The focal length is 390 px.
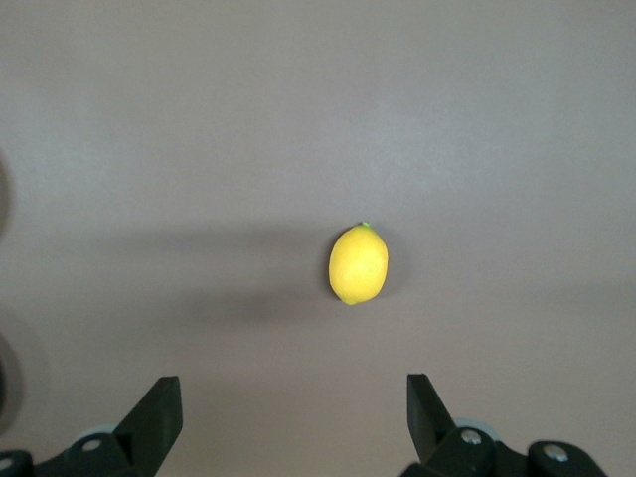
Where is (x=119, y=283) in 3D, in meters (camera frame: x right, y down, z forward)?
(-0.248, 0.054, 0.473)

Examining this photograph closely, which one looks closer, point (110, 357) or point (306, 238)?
point (306, 238)

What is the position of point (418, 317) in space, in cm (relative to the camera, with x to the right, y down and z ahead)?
(11.8, 9.3, 46.0)

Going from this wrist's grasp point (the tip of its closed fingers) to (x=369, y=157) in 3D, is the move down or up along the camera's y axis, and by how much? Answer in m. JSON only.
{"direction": "up", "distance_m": 0.154}

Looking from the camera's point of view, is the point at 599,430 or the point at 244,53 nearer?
the point at 244,53

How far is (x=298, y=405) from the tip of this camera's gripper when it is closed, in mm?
351

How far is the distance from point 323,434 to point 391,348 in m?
0.143

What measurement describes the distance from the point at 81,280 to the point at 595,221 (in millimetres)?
617

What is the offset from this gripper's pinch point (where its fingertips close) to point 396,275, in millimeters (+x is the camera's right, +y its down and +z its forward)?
(100, -18, 291)

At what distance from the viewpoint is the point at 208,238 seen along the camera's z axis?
46.0cm

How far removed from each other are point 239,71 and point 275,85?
0.044m

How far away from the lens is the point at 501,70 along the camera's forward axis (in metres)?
0.419

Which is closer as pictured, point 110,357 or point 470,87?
point 470,87

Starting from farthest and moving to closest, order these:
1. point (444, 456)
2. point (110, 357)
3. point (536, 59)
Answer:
1. point (110, 357)
2. point (536, 59)
3. point (444, 456)

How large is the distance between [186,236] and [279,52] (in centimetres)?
23.8

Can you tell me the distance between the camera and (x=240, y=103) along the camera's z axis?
438 millimetres

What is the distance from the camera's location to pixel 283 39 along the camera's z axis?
1.399ft

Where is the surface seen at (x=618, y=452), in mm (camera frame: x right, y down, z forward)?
(365, 260, 468)

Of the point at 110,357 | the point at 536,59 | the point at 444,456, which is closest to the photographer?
the point at 444,456

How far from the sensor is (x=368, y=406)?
47.7 centimetres

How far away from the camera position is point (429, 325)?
46.1cm

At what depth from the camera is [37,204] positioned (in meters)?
0.465

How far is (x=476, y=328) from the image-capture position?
18.03 inches

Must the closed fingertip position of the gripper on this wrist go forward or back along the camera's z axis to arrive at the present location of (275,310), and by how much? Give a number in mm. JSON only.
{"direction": "forward", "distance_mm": 304}

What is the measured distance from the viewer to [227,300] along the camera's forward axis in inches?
18.46

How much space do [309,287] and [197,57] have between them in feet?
0.968

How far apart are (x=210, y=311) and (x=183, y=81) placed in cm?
27.2
